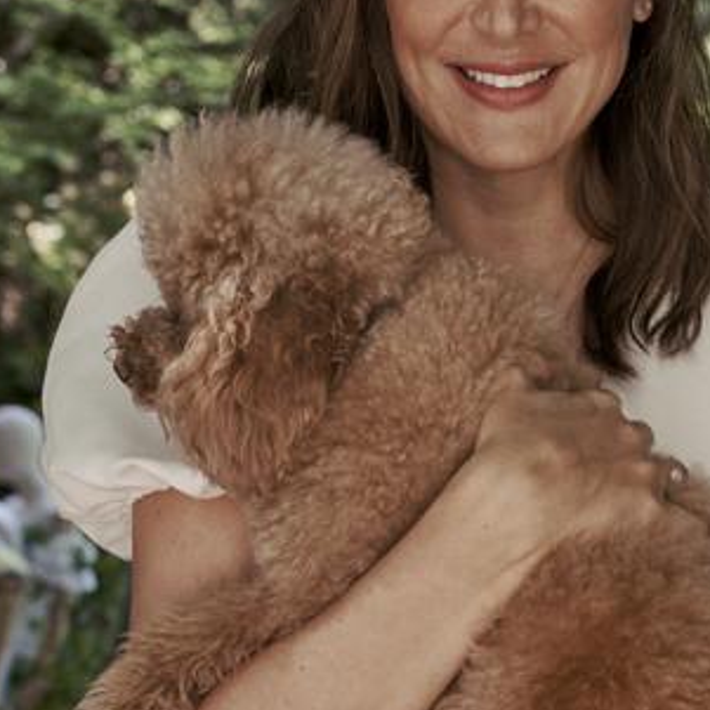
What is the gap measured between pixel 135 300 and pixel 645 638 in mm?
724

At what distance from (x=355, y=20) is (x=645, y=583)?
86 centimetres

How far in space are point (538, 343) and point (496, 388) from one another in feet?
0.30

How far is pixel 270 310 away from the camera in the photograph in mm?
2100

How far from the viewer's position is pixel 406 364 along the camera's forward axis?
2148 mm

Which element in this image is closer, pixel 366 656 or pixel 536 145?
pixel 366 656

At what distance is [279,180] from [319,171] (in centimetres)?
4

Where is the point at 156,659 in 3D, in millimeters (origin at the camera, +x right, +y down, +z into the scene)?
(-199, 307, 2188)

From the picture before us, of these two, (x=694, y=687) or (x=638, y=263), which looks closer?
(x=694, y=687)

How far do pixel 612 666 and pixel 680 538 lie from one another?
157 mm

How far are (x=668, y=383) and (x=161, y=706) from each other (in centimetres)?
75

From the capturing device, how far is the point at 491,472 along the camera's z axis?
208cm

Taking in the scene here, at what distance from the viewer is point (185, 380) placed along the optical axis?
2.07m

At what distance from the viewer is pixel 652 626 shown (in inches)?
79.0

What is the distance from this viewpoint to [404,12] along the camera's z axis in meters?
2.49

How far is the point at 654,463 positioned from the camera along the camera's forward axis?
213 cm

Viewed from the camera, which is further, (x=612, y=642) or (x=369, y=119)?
(x=369, y=119)

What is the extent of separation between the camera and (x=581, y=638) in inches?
79.9

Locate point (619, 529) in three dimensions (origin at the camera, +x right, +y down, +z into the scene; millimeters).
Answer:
(256, 170, 2089)

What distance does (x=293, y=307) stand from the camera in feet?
6.93

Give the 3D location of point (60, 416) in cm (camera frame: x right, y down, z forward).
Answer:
(-32, 7, 239)
